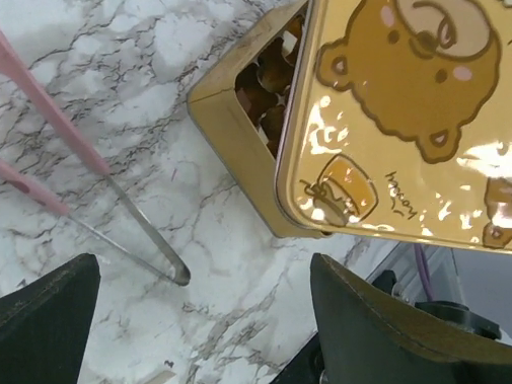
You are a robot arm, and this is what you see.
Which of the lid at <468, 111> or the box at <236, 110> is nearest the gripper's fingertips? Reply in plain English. Pretty sure it's the lid.
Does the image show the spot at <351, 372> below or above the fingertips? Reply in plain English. The spot at <351, 372> appears below the fingertips in the image.
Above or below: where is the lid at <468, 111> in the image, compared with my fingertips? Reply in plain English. The lid at <468, 111> appears above the fingertips in the image.
